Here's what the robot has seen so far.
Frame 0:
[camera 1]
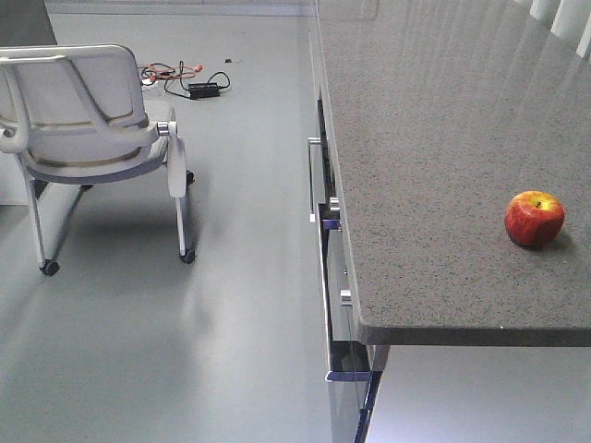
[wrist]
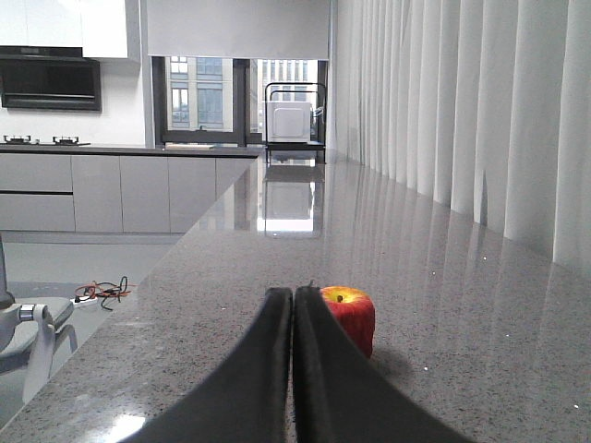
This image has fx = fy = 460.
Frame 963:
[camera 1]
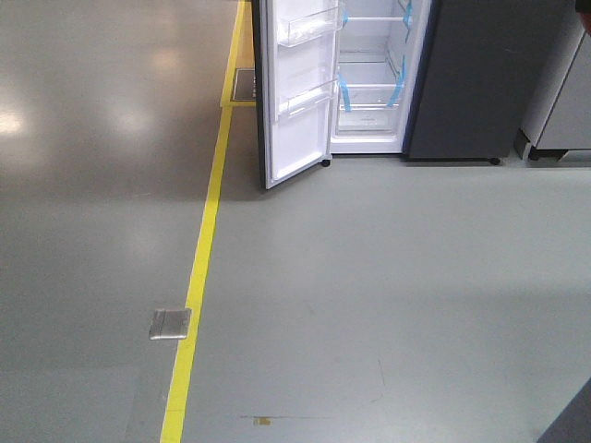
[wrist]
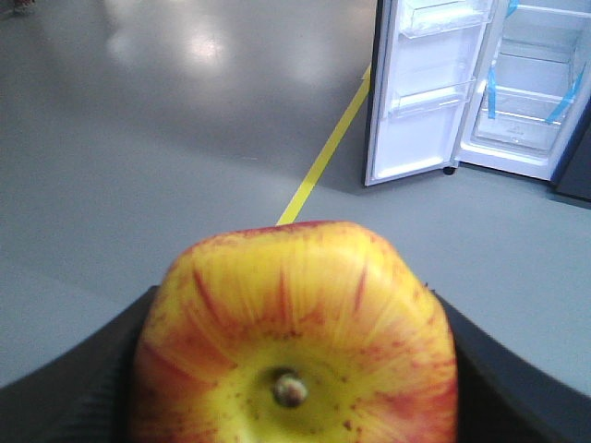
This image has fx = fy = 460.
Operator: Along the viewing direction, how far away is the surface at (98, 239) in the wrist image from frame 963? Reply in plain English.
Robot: The surface at (98, 239) in the wrist image from frame 963 lies at roughly 169.5 centimetres from the camera.
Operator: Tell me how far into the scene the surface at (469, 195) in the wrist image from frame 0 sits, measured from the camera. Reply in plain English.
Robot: The distance from the camera to the surface at (469, 195) in the wrist image from frame 0 is 116.7 centimetres.
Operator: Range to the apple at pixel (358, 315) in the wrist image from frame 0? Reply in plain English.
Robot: Seen from the camera, the apple at pixel (358, 315) in the wrist image from frame 0 lies at a depth of 39.4 centimetres.
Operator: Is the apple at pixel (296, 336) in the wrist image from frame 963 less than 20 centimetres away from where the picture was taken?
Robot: yes
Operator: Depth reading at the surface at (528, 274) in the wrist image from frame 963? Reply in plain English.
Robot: The camera is separated from the surface at (528, 274) in the wrist image from frame 963 by 149.7 centimetres.
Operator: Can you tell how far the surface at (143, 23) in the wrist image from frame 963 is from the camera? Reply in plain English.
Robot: The surface at (143, 23) in the wrist image from frame 963 has a depth from the camera of 299.2 centimetres.
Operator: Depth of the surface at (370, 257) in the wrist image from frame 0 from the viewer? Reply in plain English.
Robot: The surface at (370, 257) in the wrist image from frame 0 lies at roughly 77.5 centimetres from the camera.
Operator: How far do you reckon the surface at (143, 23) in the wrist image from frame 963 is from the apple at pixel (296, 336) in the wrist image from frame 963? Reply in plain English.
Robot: The distance separating the surface at (143, 23) in the wrist image from frame 963 and the apple at pixel (296, 336) in the wrist image from frame 963 is roughly 330.0 centimetres.
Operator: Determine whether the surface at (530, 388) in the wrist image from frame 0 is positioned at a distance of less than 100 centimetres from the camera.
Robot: yes
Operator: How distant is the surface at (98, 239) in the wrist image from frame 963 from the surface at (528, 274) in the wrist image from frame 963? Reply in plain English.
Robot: From the surface at (528, 274) in the wrist image from frame 963 to the surface at (98, 239) in the wrist image from frame 963 it is 149.8 centimetres.
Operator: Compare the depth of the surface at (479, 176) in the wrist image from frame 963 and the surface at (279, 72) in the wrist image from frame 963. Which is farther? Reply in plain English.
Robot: Out of the surface at (479, 176) in the wrist image from frame 963 and the surface at (279, 72) in the wrist image from frame 963, the one further from the camera is the surface at (279, 72) in the wrist image from frame 963.
